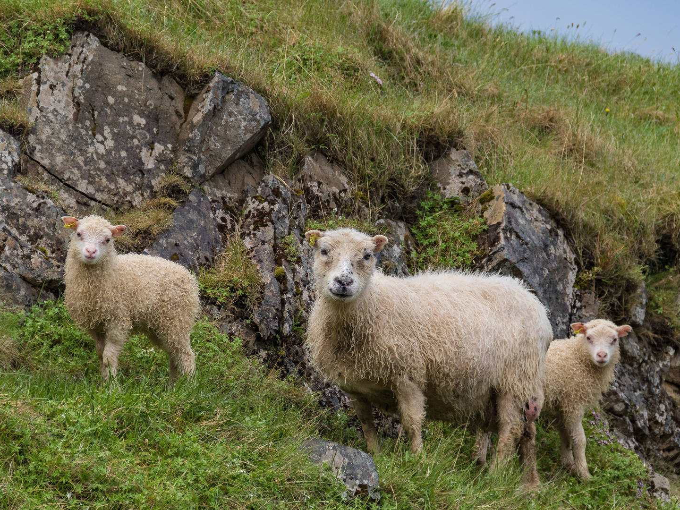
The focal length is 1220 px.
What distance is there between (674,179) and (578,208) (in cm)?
494

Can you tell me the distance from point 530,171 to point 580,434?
569 centimetres

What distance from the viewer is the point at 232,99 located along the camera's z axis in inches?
600

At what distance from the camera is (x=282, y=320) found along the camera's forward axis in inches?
528

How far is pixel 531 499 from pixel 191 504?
12.7 feet

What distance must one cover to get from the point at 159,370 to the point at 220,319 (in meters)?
2.01

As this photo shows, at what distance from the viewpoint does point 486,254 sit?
52.7 feet

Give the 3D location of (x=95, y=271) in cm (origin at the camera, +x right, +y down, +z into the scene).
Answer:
(-198, 14, 983)

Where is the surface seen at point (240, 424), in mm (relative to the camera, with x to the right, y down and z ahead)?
(-714, 1210, 8696)

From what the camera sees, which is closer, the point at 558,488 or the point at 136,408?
the point at 136,408

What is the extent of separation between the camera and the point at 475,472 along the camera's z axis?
1186 cm

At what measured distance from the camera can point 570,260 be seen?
17457 mm

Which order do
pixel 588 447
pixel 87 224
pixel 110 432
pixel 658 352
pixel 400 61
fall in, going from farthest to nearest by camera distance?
pixel 400 61 > pixel 658 352 > pixel 588 447 > pixel 87 224 > pixel 110 432

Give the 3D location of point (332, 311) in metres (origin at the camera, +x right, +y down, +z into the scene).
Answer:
(-0.07, 0.51, 10.86)

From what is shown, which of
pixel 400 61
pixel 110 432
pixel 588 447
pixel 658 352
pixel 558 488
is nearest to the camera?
pixel 110 432

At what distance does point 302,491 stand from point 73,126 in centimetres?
701

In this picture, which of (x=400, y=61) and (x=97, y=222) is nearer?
(x=97, y=222)

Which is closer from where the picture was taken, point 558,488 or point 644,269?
point 558,488

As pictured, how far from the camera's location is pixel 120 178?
14.0 metres

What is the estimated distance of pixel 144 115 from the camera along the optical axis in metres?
14.6

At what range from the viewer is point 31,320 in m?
10.8

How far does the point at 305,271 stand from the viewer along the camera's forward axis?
14168mm

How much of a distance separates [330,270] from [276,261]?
12.0 feet
